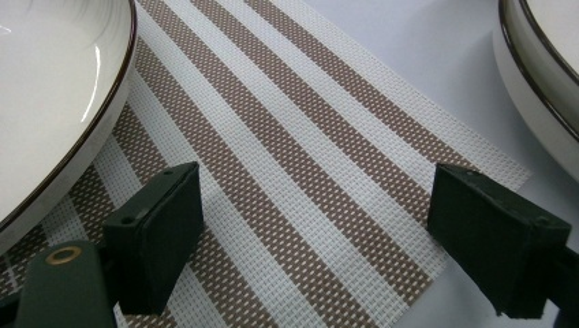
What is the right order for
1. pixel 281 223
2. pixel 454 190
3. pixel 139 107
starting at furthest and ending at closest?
pixel 139 107 → pixel 281 223 → pixel 454 190

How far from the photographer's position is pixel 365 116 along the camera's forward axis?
12.3 cm

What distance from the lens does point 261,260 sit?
0.095 metres

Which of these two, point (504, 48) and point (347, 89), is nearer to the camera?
point (504, 48)

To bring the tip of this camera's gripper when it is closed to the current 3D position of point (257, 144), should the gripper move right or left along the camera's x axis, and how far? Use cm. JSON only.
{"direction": "left", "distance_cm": 2.2}

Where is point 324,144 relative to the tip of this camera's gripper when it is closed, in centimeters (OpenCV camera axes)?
(0.4, -1.5, 0.3)

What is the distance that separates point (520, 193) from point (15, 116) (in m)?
0.197

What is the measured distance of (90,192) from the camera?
106 millimetres

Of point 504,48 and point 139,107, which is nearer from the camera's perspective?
point 504,48

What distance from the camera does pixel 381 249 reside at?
0.317ft

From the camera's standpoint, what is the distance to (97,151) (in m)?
0.089

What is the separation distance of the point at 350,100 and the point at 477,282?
82 mm

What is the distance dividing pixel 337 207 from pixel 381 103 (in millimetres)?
52

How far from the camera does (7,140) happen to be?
11.3 cm

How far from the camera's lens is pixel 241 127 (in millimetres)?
120

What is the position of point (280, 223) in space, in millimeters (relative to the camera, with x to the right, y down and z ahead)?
(-3, 20, 101)

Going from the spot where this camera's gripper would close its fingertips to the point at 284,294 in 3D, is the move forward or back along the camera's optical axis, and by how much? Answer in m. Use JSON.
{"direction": "back", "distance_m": 0.023}

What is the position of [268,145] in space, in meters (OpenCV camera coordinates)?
(-0.008, -0.007, 0.116)

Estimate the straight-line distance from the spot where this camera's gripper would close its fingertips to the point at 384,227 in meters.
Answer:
0.030

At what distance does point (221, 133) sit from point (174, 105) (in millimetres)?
26

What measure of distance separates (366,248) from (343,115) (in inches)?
2.14

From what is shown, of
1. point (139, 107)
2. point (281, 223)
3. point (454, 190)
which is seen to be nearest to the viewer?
point (454, 190)

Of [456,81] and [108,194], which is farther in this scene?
[456,81]

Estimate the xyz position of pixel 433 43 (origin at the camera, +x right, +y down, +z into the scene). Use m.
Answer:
(0.071, -0.060, 0.146)

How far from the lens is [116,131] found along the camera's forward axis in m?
0.119

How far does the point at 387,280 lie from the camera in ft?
0.302

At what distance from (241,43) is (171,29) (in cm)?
3.8
